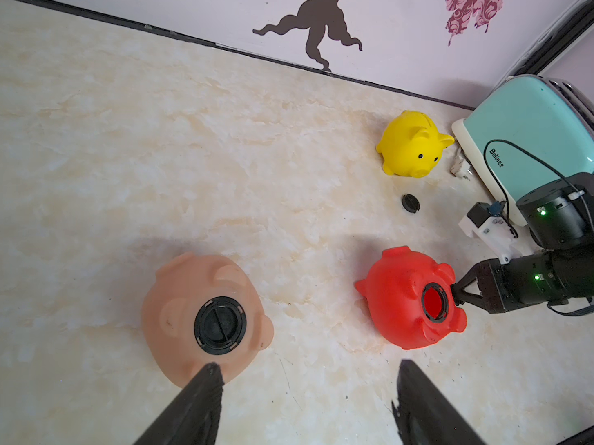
Horizontal direction for moving the red piggy bank at (x=405, y=287) to the peach piggy bank at (x=206, y=322)? (left/right)
left
With a forward move of 200 mm, do the fingertips end up beyond where they'd be level with the peach piggy bank at (x=206, y=322)? Write 1 for yes and 0 for no.
1
